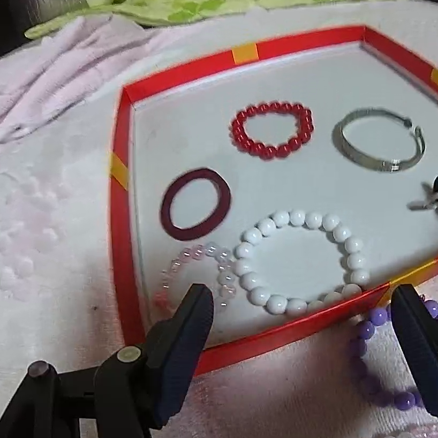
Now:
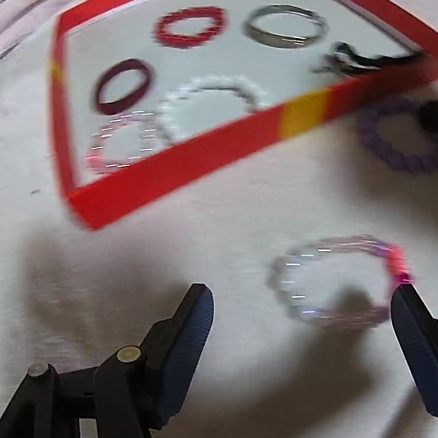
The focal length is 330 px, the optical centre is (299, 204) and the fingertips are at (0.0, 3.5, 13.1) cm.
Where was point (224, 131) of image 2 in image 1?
[323, 316]
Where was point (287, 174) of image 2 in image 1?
[382, 350]
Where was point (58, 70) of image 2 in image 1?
[120, 166]
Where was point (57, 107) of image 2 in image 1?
[119, 215]
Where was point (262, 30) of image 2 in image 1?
[355, 146]
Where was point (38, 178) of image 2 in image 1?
[98, 292]
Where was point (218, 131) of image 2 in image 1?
[316, 316]
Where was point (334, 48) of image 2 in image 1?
out of view
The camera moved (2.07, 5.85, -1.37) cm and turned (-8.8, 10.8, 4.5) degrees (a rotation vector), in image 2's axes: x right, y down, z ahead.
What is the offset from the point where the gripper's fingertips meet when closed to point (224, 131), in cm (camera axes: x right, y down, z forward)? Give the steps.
Match in image 1: (323, 316)
Lens distortion: small
With the camera's turn undone = (323, 316) rotated by (8.8, -10.8, -4.5) degrees = (267, 262)
Disparity in y = 262 - 131 = 131 px
Pixels from centre = 262 - 204 = 58 px
Depth = (focal length × move down - pixels from centre × move ahead) / disparity = (330 × 5.85 - 58 × (-1.37)) / 131 = (1930.5 - (-79.46)) / 131 = 2009.96 / 131 = 15.3 cm
Right of the camera ≈ -3.6 cm
Down from the camera ≈ -3.5 cm
Offset = (right, down, depth) - fingertips = (-3.6, -3.5, 15.3) - (0.0, 3.5, 13.1) = (-3.6, -7.0, 2.2) cm
Between the fingers? no
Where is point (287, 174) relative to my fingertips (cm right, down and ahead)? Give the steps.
Match in image 1: (382, 350)
Lens distortion: too large to triangulate
Depth by eye ≈ 16.7 cm
Right of the camera = (x - centre x) × depth / focal length = (287 - 299) × 16.7 / 330 = -0.6 cm
Down from the camera = (y - centre y) × depth / focal length = (174 - 204) × 16.7 / 330 = -1.5 cm
Offset = (right, down, depth) - fingertips = (-0.6, -1.5, 16.7) - (0.0, 3.5, 13.1) = (-0.6, -5.0, 3.6) cm
Between the fingers? no
